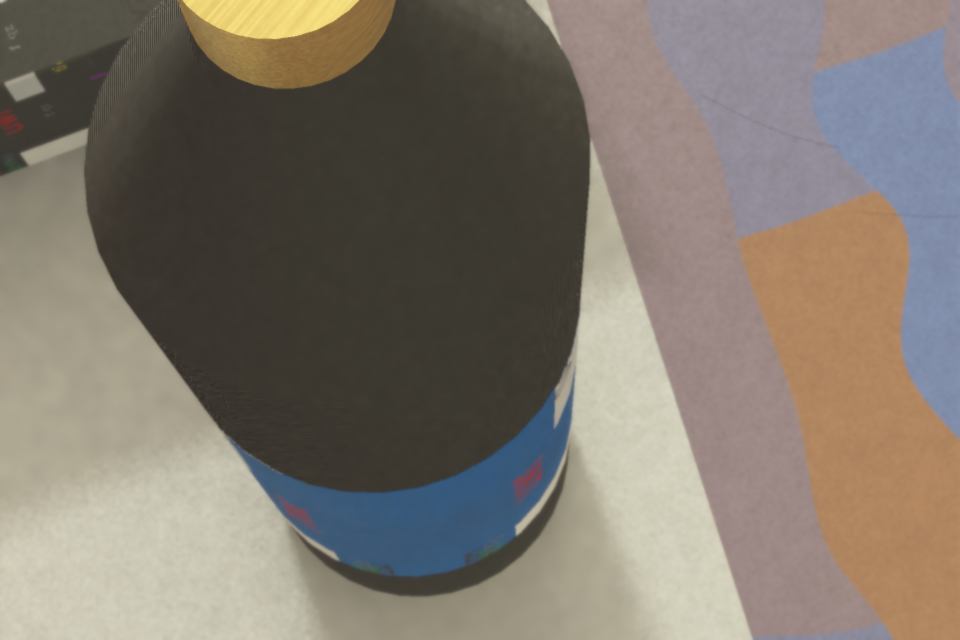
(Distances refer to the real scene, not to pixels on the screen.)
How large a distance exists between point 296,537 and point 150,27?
0.260 m

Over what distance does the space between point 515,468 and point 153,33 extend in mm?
155

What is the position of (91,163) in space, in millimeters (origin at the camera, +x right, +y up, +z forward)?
(-66, 27, 311)

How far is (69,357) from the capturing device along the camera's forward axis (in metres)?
0.549

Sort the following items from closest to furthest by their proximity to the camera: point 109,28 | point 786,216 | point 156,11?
point 156,11
point 109,28
point 786,216

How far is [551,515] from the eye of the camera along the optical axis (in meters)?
0.529

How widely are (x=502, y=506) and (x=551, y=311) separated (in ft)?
0.405

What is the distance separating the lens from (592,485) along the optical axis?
533 mm

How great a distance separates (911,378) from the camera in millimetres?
540

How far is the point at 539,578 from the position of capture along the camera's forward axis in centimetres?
52.6

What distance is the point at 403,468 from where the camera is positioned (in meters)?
0.357

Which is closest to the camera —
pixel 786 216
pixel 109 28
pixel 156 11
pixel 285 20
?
pixel 285 20

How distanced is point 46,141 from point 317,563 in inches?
6.05

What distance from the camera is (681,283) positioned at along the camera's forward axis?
55.0 cm

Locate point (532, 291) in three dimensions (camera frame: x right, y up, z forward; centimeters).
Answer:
(0.9, 0.5, 30.4)

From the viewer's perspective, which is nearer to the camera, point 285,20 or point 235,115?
point 285,20

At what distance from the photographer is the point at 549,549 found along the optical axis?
20.80 inches

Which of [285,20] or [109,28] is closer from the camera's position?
[285,20]

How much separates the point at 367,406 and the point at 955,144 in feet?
1.017

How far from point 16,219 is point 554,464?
20.2 centimetres

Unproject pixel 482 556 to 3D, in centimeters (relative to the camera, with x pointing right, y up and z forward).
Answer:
(0.1, -6.3, 48.5)

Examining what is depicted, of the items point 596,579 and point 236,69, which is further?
point 596,579

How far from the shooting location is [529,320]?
1.017 feet
